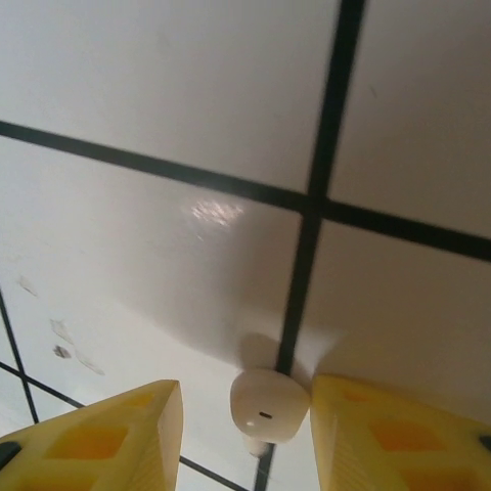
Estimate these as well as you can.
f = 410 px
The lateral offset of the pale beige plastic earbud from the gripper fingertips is 0.5 centimetres to the right.
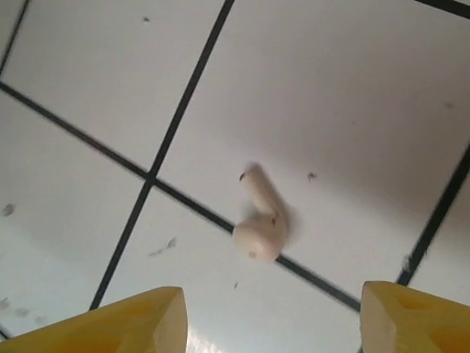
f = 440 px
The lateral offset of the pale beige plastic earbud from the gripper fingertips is 0.3 centimetres to the left.
